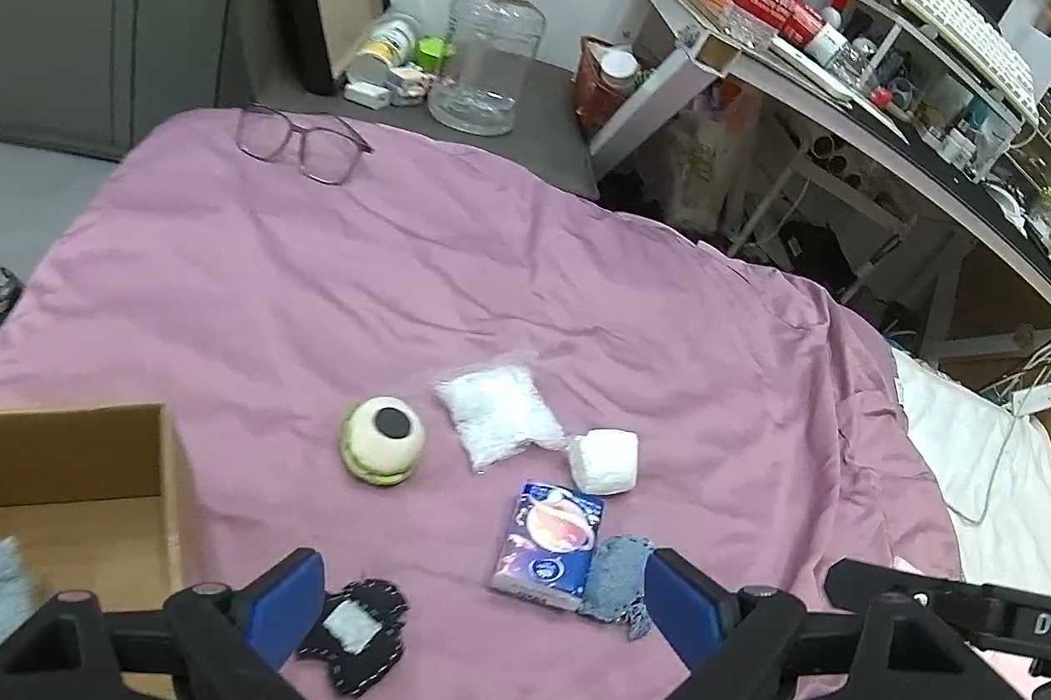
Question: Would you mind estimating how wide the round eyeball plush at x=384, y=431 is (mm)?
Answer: 51 millimeters

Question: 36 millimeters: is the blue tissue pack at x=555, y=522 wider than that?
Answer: yes

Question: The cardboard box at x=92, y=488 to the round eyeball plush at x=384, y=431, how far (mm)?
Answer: 183 millimeters

